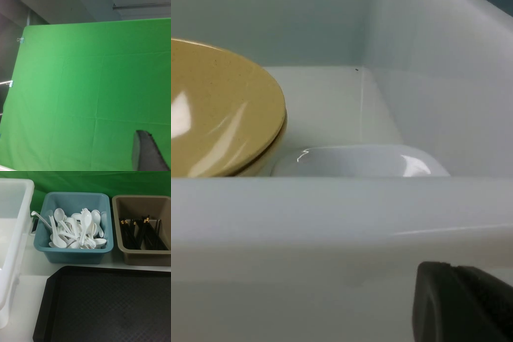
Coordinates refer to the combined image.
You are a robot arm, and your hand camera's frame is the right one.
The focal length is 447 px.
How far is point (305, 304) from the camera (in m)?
0.15
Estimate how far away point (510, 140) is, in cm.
25.8
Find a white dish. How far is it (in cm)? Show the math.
Position in the image: (363, 160)
Opposite edges: (279, 161), (437, 161)
Span in the image = 437 - 279 = 158 px
True span: about 11.2 cm
Distance from the camera = focal length * true span / span in the image = 447 * 11.2 / 158 = 31.7 cm
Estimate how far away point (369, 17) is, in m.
0.56
